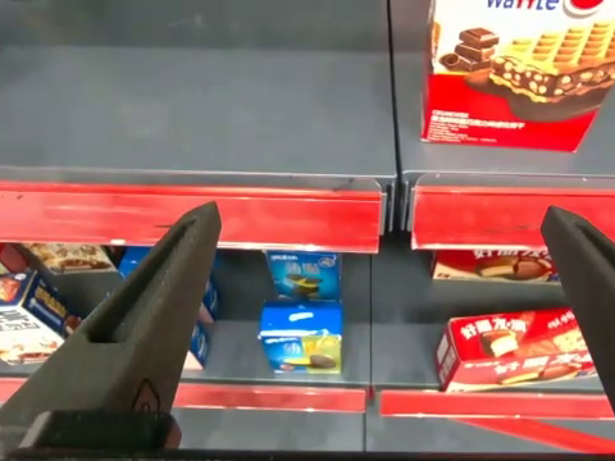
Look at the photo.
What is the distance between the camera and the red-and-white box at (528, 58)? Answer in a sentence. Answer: The red-and-white box at (528, 58) appears at a camera distance of 0.212 m.
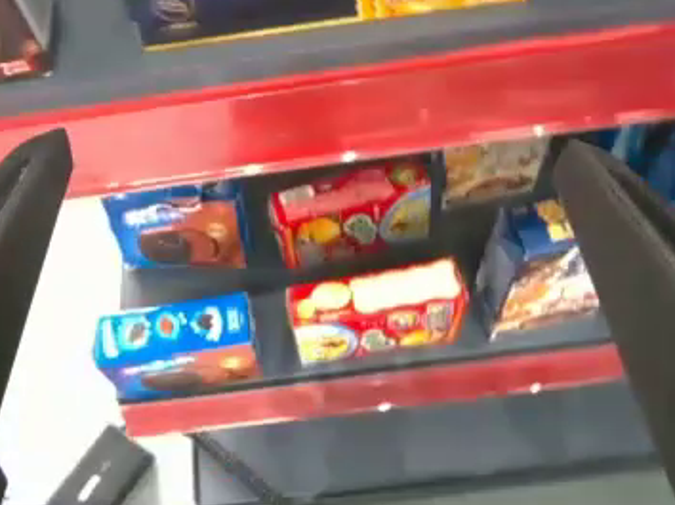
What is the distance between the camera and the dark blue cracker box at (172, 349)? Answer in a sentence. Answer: The dark blue cracker box at (172, 349) appears at a camera distance of 0.519 m.
